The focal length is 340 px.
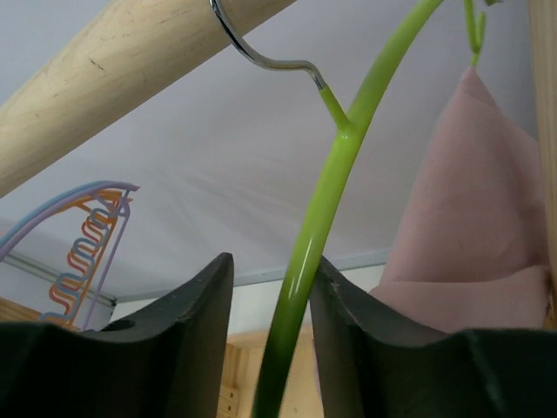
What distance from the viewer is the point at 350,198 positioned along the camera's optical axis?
544 mm

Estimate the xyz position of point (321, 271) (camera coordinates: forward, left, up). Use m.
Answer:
(0.118, -0.015, -0.021)

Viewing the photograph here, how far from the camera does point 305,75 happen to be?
379 millimetres

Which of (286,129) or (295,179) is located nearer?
(286,129)

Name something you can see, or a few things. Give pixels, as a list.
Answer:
- green hanger (323, 209)

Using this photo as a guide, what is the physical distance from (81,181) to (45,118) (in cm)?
56.6

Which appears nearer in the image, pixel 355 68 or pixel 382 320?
pixel 382 320

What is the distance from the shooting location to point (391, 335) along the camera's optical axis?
0.219 feet

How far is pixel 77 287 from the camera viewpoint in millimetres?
406

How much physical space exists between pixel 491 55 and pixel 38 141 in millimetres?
384

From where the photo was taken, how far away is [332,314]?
0.293 feet

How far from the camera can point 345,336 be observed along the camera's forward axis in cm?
7.2

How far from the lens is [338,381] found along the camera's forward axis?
80 mm

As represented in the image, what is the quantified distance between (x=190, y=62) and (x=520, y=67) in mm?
370

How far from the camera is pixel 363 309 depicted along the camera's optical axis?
0.086 meters

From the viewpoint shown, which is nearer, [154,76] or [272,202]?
[154,76]

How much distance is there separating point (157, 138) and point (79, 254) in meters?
0.193

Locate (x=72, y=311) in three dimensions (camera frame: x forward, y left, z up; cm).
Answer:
(39.4, 24.0, -11.6)
